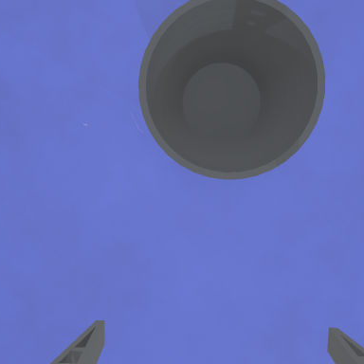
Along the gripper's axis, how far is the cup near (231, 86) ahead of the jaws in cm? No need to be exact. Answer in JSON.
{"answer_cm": 9}
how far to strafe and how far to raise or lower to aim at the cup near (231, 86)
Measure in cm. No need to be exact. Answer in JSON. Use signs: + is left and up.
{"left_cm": -1, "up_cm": 11}
